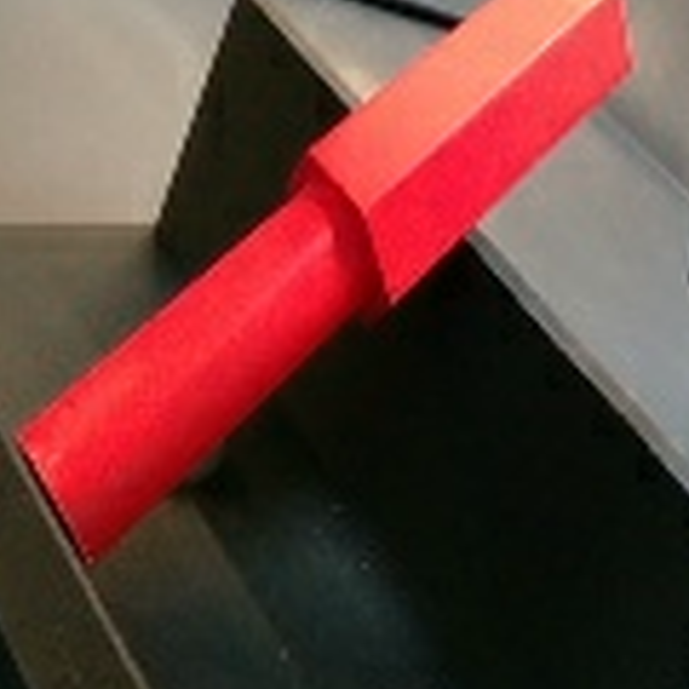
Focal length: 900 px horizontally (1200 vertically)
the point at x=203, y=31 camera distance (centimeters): 29.7
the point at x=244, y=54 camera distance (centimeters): 16.9
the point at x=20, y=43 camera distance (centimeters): 22.8
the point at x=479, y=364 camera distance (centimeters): 14.0
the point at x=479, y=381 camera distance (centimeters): 14.0
